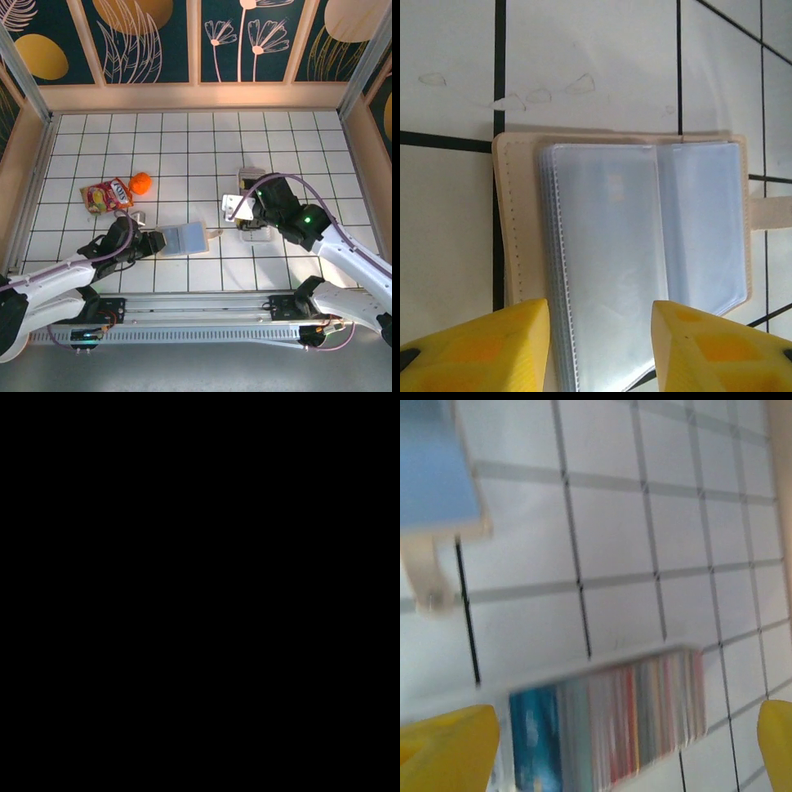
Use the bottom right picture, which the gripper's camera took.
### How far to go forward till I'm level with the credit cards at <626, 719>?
The remaining forward travel before the fingers are even with the credit cards at <626, 719> is 11.6 cm.

